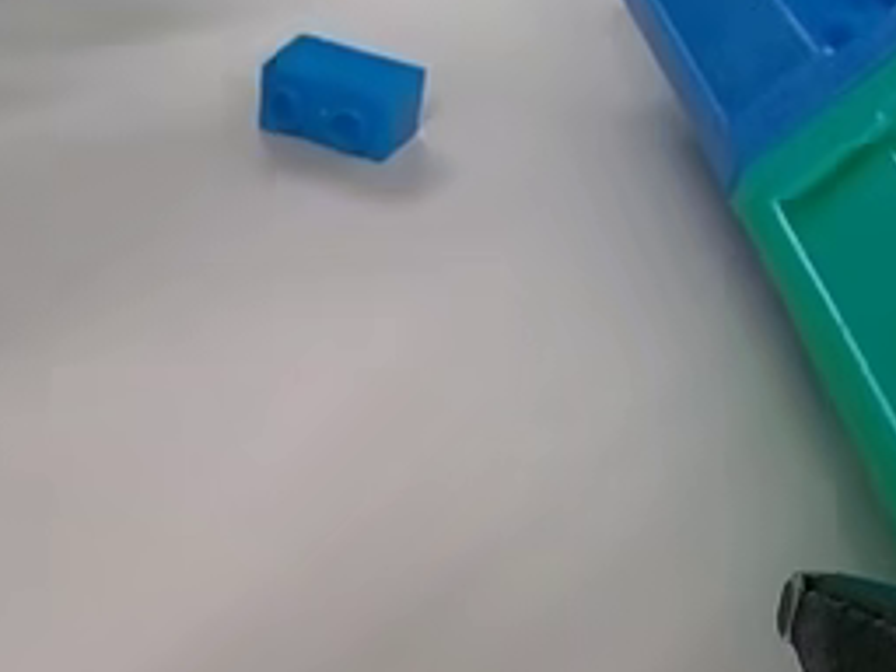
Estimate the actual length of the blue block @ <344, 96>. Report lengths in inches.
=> 1.4 in.
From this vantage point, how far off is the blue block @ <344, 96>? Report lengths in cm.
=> 29.0 cm.
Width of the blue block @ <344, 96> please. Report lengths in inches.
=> 0.9 in.
